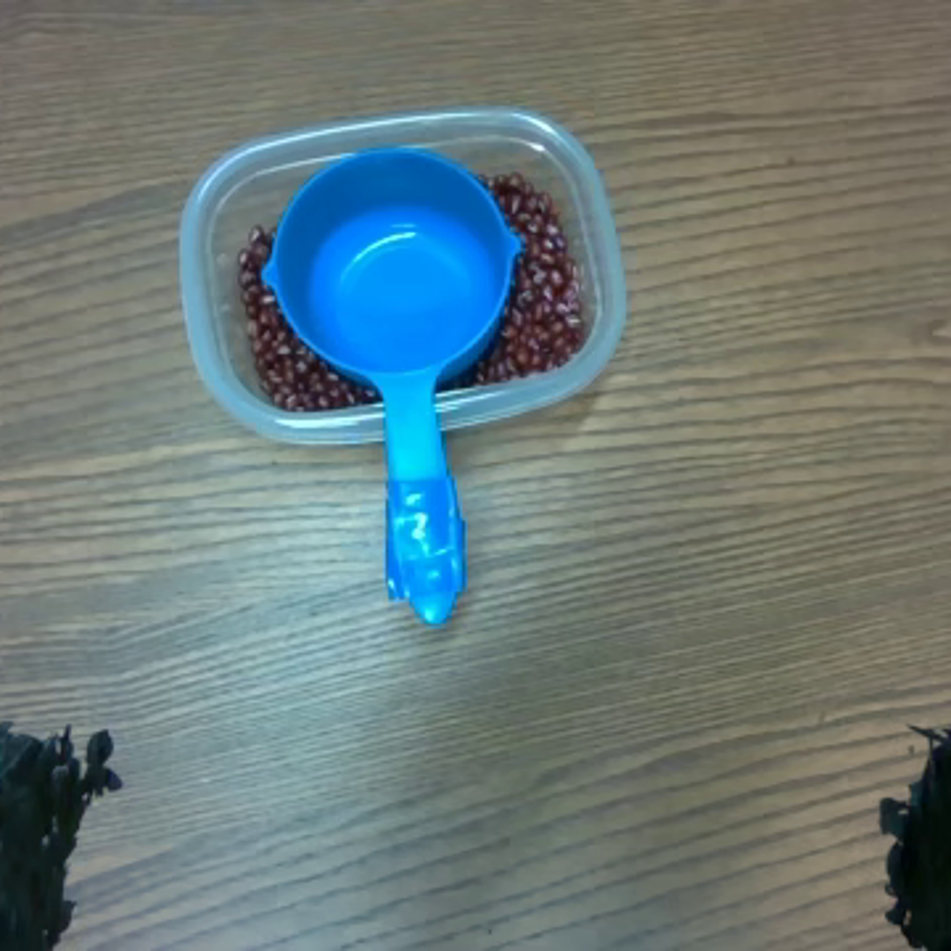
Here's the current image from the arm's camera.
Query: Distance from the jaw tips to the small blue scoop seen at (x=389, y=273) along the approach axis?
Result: Approx. 11.2 in.
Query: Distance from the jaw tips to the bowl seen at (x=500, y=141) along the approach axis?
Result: Approx. 11.3 in.
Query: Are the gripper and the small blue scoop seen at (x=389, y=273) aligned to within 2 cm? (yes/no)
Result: no
